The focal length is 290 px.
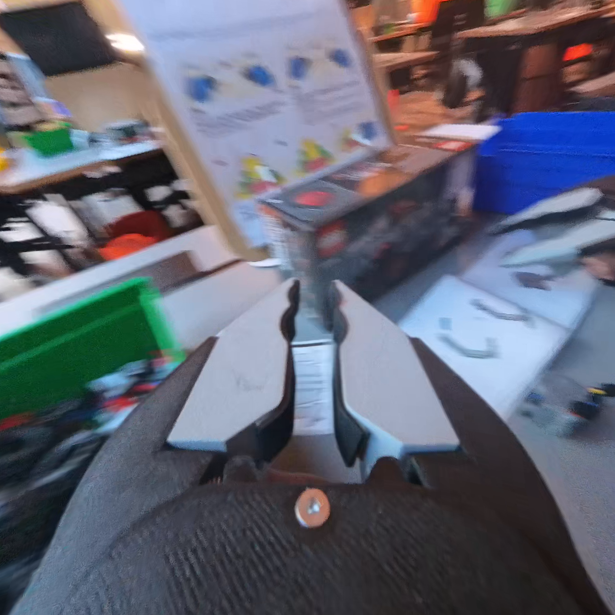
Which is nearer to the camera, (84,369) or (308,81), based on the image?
(84,369)

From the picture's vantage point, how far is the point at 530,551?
0.046m

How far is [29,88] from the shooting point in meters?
1.636

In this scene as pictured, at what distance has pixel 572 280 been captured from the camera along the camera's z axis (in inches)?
13.56

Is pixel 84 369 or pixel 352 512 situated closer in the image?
pixel 352 512

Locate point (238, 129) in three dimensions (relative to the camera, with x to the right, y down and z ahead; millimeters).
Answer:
(-81, -212, 343)

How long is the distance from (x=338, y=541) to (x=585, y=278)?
45.9 centimetres

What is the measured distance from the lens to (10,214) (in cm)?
141.4

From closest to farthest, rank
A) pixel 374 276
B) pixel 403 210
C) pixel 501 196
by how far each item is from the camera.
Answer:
pixel 403 210 → pixel 374 276 → pixel 501 196

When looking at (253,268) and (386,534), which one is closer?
(386,534)

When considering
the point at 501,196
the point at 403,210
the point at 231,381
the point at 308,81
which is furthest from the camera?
the point at 501,196

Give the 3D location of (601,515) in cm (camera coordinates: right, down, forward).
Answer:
(20.6, 14.5, 19.3)

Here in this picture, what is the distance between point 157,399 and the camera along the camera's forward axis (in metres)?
0.075

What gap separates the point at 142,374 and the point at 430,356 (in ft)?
1.097

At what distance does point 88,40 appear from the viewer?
1.057 metres

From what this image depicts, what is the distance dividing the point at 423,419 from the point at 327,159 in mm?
407

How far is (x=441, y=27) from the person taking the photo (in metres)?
3.659

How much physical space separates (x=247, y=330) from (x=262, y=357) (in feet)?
0.048

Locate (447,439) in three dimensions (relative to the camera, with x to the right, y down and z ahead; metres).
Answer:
(0.032, 0.030, 0.064)

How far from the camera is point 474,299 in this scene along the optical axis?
31.6cm

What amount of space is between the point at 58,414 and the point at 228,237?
25.7 centimetres

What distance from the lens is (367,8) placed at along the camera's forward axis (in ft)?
11.838

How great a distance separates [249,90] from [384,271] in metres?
0.272
